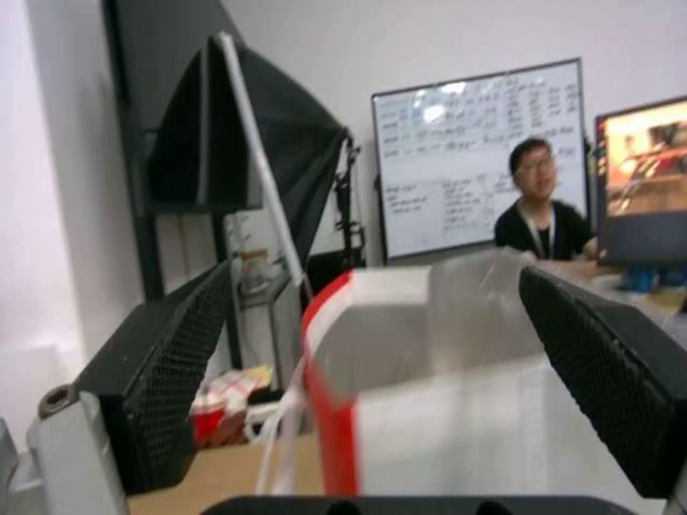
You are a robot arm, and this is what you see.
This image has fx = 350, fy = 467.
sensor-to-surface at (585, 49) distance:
7.9 feet
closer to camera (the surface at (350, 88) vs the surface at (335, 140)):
the surface at (335, 140)
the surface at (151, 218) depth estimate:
2.6 feet
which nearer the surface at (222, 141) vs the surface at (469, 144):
the surface at (222, 141)
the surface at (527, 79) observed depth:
7.8 feet
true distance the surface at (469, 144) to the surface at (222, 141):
6.1 feet
